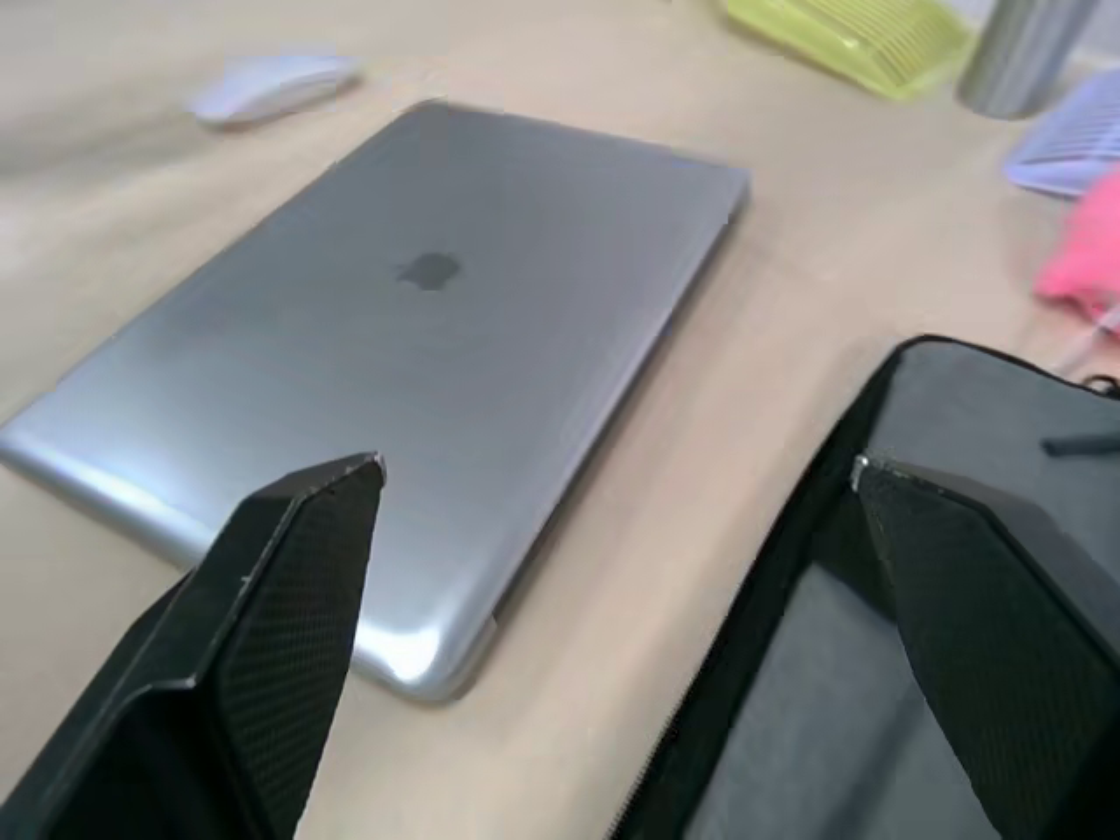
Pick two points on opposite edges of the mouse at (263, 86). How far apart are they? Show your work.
True size ≈ 11.2 cm
Edges: (190, 111), (350, 58)
Size in the image = √((350 − 190)² + (111 − 58)²) = 169 px
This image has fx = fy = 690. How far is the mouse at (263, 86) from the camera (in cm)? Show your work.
Depth = focal length × true size ÷ size in the image = 690 × 11.2 ÷ 169 = 45.7 cm
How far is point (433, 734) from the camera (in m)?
0.19
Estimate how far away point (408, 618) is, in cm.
20.1
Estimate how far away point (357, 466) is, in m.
0.09
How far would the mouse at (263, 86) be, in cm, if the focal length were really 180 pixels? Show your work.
Depth = focal length × true size ÷ size in the image = 180 × 11.2 ÷ 169 = 11.9 cm
